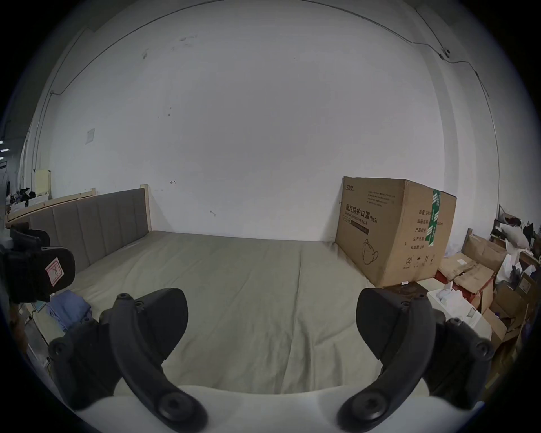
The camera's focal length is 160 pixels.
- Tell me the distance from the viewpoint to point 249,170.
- Approximately 41.1 inches
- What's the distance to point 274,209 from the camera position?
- Approximately 43.6 inches
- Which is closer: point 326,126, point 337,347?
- Point 337,347
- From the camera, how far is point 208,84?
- Approximately 34.3 inches
